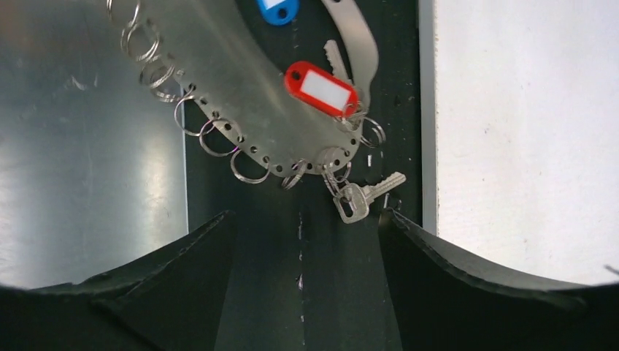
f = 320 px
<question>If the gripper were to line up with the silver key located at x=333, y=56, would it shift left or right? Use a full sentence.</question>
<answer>Compared with the jaws, the silver key located at x=333, y=56 is off to the right.</answer>
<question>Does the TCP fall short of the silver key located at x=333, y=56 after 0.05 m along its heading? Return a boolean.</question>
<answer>true</answer>
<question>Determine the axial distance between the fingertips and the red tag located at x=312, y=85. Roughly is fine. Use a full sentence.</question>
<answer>Counting only the direction the gripper points, the red tag located at x=312, y=85 is ahead of the jaw tips by 7 cm.</answer>
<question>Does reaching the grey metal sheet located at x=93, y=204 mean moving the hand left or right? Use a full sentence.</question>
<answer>The grey metal sheet located at x=93, y=204 is positioned to the gripper's left.</answer>
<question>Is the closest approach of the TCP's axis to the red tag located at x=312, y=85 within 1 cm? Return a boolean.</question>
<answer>false</answer>
